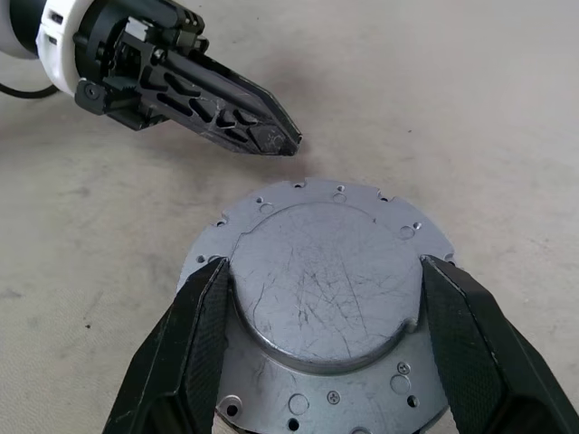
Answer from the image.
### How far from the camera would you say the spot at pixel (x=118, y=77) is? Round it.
Approximately 11 centimetres.

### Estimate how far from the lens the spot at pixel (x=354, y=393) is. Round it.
7 centimetres or so.

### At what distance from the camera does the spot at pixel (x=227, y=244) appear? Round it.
10 centimetres.

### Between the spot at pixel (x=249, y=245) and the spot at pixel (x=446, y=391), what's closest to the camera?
The spot at pixel (x=446, y=391) is closer to the camera.

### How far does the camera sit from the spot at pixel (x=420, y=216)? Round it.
The camera is 10 centimetres from the spot at pixel (x=420, y=216).

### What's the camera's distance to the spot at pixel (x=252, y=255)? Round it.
9 centimetres, roughly.

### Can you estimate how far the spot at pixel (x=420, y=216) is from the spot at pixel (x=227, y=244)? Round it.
About 5 centimetres apart.

